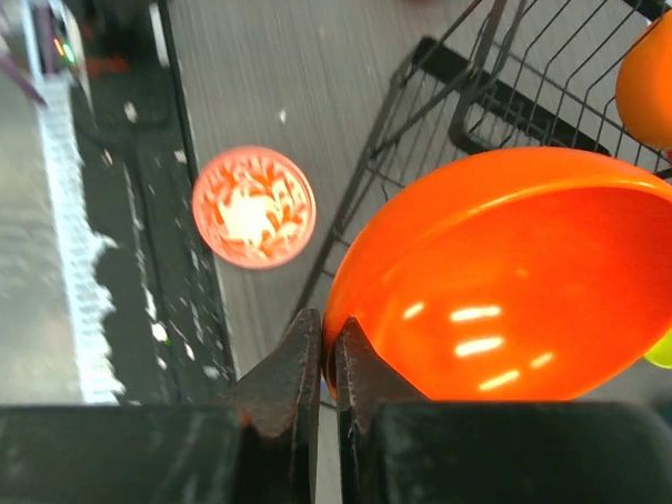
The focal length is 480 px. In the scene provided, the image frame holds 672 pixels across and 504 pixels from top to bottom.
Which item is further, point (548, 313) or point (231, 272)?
point (231, 272)

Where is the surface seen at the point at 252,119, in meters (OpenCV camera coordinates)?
(-0.090, -0.145, 0.527)

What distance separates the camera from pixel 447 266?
173 millimetres

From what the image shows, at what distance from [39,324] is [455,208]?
1.456 ft

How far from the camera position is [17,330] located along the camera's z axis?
1.394 ft

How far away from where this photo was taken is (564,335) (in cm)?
17.7

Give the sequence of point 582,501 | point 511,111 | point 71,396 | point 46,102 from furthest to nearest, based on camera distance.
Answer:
point 511,111 → point 46,102 → point 71,396 → point 582,501

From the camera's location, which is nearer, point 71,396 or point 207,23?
point 71,396

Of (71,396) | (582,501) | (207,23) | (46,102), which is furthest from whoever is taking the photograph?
(207,23)

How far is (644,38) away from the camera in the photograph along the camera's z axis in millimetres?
384

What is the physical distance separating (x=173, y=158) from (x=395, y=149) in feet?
0.797

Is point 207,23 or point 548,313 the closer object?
point 548,313

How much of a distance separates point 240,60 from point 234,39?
2.5cm

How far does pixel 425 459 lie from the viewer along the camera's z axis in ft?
0.103

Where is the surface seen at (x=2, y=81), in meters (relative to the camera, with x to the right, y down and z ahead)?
(-0.317, -0.162, 0.457)

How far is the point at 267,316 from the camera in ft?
1.630

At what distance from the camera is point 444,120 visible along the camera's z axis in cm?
58.2

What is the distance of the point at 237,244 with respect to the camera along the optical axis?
47.9 cm

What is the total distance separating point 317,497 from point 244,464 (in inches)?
2.18

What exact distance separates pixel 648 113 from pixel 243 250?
372 mm

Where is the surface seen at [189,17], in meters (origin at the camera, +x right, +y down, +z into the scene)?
(-0.159, -0.255, 0.525)

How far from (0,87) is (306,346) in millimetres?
500

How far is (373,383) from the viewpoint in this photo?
0.283 ft
